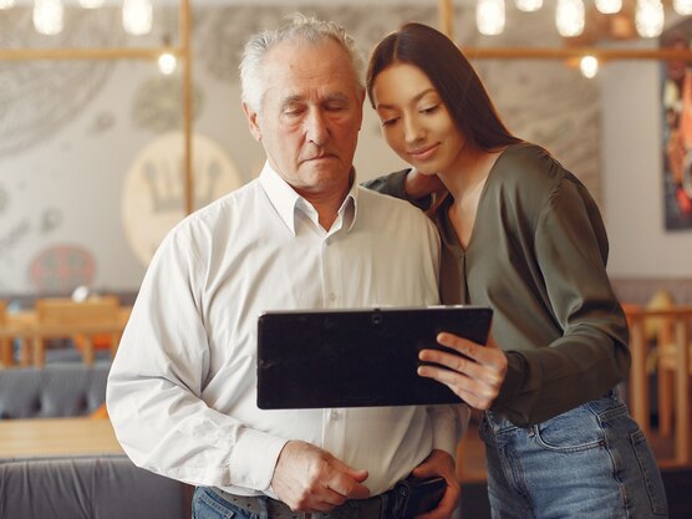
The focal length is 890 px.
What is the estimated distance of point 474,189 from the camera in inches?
69.9

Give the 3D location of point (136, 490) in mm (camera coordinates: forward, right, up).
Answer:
(2591, -612, -676)

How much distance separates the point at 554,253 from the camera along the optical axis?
1.56 metres

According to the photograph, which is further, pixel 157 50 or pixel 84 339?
pixel 84 339

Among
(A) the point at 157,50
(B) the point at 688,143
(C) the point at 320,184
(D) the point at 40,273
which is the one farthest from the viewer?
(D) the point at 40,273

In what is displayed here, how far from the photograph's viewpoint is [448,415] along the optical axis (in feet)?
5.84

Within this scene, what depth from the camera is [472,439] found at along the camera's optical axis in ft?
17.9

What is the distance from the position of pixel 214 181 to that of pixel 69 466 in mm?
7139

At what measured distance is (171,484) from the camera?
2.60 m

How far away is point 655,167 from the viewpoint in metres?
8.87

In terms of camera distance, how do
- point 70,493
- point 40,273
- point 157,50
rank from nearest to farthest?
point 70,493
point 157,50
point 40,273

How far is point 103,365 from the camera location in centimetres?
414

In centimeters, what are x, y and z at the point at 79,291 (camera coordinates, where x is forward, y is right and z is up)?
(822, -247, -30)

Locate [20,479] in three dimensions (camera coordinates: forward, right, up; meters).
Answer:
(2.56, -0.94, -0.64)

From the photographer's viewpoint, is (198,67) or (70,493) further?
(198,67)

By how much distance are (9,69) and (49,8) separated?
451 centimetres

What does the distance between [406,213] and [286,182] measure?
0.27 meters

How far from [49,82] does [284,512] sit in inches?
344

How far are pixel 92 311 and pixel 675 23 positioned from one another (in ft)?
19.5

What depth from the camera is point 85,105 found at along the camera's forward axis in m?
9.49

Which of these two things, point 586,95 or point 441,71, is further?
point 586,95

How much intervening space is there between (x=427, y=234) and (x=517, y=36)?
346 inches

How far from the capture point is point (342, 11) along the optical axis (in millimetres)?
9773
